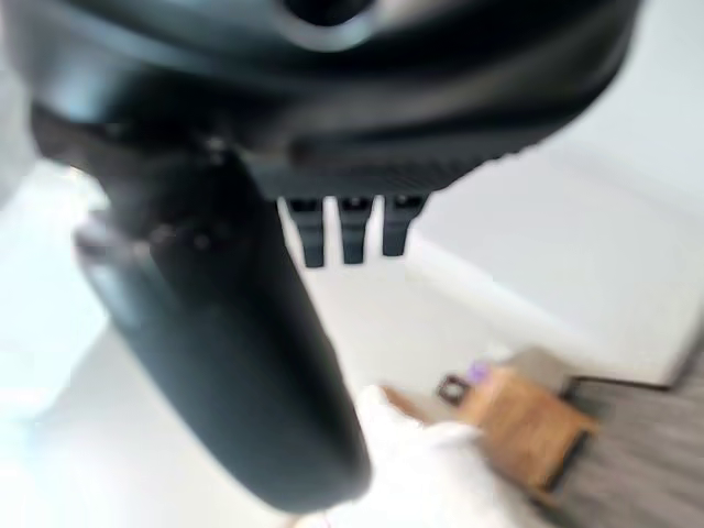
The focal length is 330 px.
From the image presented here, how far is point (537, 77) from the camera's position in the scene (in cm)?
4.7

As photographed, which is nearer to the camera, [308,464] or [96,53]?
[96,53]

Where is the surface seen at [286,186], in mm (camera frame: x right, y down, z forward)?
(-14, -19, 71)

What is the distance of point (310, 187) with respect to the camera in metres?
0.072

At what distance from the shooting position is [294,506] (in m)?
0.066

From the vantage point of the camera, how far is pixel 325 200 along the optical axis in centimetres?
12.2

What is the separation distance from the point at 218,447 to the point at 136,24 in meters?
0.065

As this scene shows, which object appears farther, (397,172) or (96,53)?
(397,172)

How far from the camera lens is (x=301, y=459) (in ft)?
0.208

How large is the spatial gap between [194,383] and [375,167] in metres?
0.049

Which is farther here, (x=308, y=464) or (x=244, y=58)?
(x=308, y=464)

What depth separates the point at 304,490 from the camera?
0.213 ft

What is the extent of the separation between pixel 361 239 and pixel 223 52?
10.2 cm

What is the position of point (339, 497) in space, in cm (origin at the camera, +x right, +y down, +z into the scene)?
(-0.2, 4.5, 6.6)

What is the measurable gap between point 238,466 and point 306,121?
0.062 meters

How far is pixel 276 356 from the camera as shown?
0.058 metres

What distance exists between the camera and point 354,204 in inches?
4.65

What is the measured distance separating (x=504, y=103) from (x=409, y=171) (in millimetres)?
20

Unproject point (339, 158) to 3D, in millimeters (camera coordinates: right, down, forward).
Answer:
(-2, -19, 55)

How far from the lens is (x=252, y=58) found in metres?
0.041
